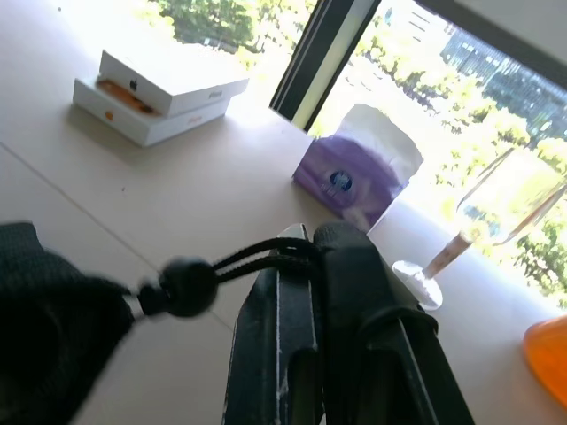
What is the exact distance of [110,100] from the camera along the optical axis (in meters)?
0.339

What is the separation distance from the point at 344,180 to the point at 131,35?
1.346 feet

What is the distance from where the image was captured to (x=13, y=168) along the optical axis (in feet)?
0.834

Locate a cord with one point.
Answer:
(258, 256)

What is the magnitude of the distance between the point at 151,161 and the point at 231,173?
87 mm

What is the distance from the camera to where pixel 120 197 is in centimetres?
28.4

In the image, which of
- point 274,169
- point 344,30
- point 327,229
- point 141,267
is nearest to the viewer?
point 327,229

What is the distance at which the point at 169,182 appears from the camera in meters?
0.326

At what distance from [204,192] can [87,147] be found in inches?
4.36

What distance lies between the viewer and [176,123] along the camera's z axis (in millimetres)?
376

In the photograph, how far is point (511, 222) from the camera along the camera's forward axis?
1.062 ft

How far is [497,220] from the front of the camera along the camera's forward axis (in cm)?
32.9

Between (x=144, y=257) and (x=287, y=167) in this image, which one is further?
(x=287, y=167)

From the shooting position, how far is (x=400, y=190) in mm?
387

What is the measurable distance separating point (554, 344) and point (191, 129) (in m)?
0.450

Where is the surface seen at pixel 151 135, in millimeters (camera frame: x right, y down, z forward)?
(-127, -78, 348)

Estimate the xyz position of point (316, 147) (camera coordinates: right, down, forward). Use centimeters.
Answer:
(4.4, -7.6, 40.7)

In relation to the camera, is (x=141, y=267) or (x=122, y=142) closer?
(x=141, y=267)
